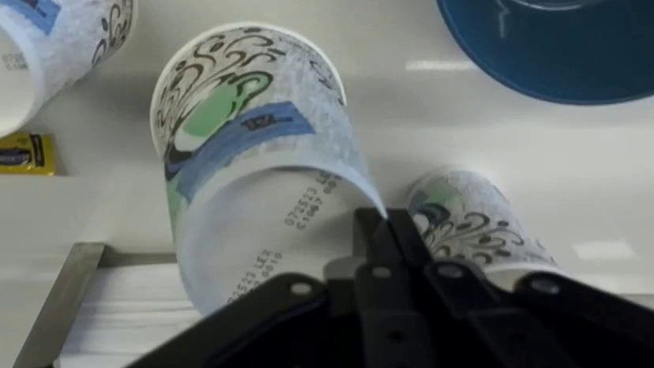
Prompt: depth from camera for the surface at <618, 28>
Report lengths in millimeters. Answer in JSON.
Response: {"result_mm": 315}

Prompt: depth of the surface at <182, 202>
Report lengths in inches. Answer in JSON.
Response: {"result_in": 6.9}

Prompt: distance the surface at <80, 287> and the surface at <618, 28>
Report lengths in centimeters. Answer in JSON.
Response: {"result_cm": 35.0}

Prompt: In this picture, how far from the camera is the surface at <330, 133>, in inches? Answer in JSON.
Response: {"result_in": 7.3}

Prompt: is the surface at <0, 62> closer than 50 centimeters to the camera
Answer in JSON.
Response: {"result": true}

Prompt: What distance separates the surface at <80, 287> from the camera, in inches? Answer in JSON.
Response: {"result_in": 14.5}

